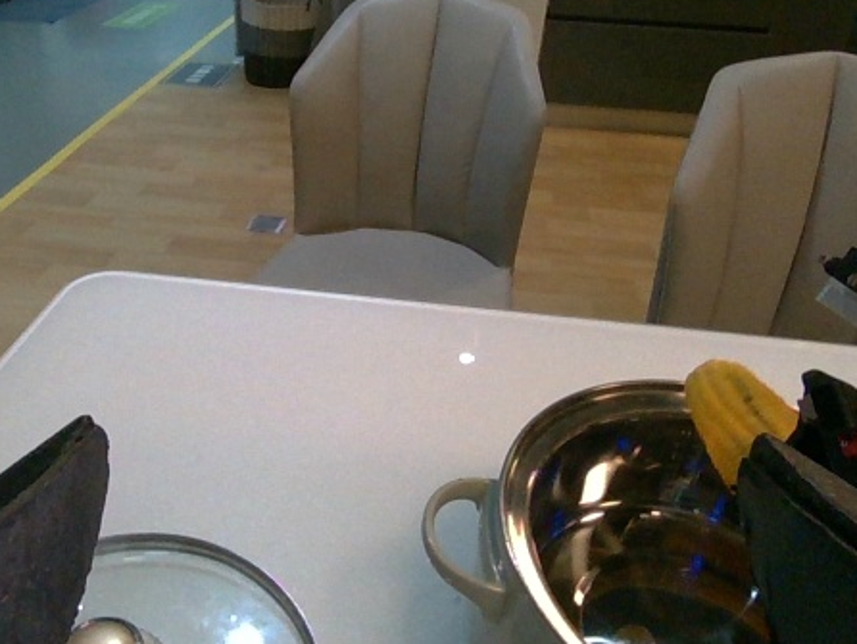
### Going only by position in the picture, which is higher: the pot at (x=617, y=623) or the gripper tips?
the gripper tips

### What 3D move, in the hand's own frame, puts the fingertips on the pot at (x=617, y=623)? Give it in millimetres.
143 millimeters right, 310 millimeters down and 202 millimeters forward

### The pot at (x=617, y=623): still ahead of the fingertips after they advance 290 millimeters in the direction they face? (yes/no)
no

